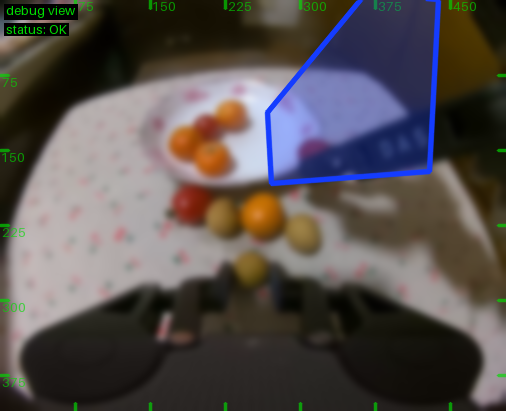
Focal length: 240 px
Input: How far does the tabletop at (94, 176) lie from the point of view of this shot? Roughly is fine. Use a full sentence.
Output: The tabletop at (94, 176) is at a depth of 22 centimeters.
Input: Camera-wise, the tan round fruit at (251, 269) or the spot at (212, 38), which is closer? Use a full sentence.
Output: Checking the tan round fruit at (251, 269) against the spot at (212, 38), the one with less depth is the tan round fruit at (251, 269).
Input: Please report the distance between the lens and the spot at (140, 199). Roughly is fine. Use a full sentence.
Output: From the lens, the spot at (140, 199) is about 20 centimeters away.
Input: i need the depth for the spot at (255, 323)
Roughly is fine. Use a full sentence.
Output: The depth at the spot at (255, 323) is 15 centimeters.
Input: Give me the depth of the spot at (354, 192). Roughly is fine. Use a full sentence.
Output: From where the picture was taken, the spot at (354, 192) is about 22 centimeters away.
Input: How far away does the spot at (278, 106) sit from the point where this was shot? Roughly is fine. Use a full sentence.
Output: The spot at (278, 106) lies at roughly 27 centimeters from the camera.
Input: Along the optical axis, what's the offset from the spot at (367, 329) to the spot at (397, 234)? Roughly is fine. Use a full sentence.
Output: The extra depth of the spot at (397, 234) over the spot at (367, 329) is 14 centimeters.
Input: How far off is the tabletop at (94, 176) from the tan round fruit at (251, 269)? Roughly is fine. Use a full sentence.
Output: The direct distance between the tan round fruit at (251, 269) and the tabletop at (94, 176) works out to 20 centimeters.
